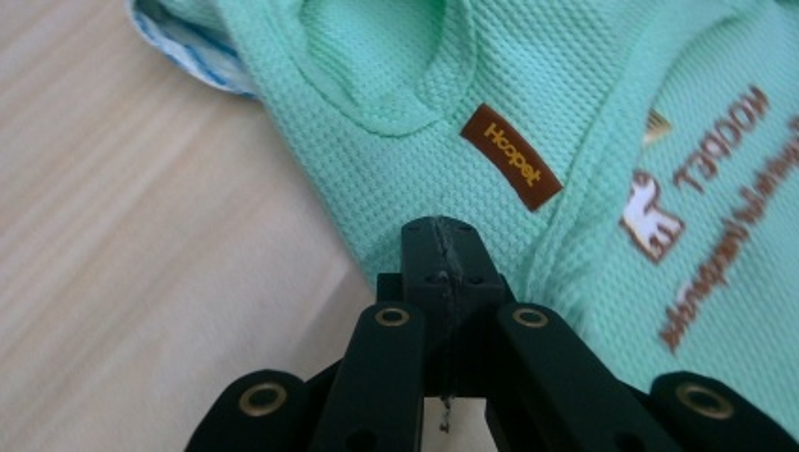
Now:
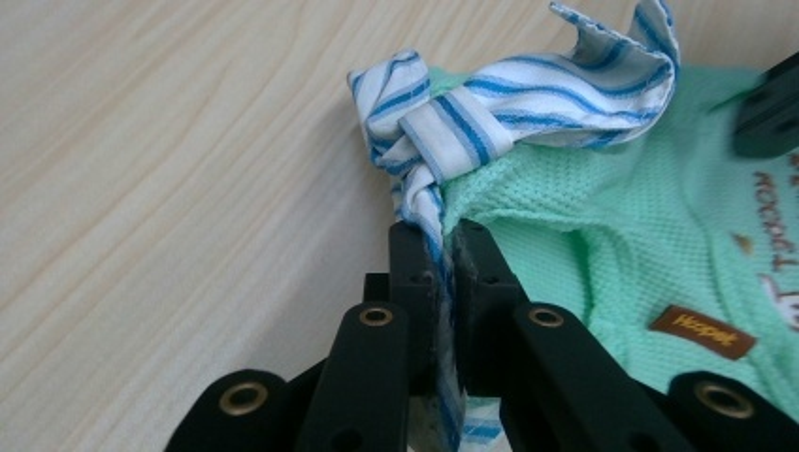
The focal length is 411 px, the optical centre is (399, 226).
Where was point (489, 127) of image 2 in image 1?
out of view
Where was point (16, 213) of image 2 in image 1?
out of view
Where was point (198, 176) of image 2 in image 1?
[103, 17]
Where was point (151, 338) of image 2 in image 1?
[35, 189]
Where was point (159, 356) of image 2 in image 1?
[43, 209]
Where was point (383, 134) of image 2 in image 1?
out of view
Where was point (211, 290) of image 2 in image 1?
[108, 140]
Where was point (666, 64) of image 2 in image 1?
out of view
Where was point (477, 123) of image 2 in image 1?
out of view
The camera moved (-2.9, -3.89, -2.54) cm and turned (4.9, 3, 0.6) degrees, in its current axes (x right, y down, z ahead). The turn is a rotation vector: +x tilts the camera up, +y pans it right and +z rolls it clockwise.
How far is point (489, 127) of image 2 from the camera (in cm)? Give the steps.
Match in image 1: out of view, so can't triangulate
Depth by eye ≈ 9.8 cm
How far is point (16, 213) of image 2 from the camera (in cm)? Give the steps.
Match in image 1: out of view, so can't triangulate
Depth by eye ≈ 15.7 cm
